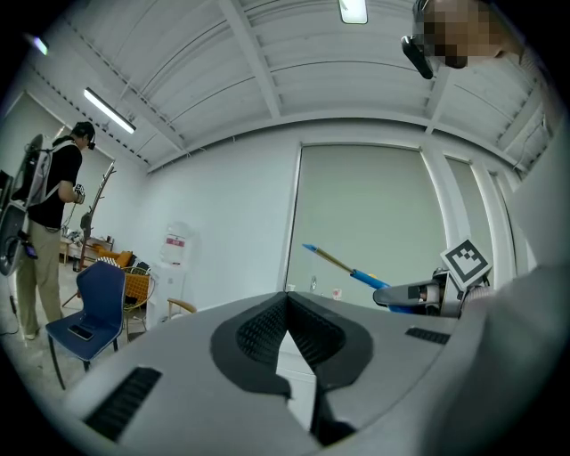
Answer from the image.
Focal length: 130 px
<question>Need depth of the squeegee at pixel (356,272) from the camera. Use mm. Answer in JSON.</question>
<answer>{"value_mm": 224}</answer>
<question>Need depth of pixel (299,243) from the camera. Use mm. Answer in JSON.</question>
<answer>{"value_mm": 1188}</answer>
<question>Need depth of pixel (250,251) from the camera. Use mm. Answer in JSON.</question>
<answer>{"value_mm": 1123}</answer>
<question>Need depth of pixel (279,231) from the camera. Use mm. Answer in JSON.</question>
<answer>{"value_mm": 1109}</answer>
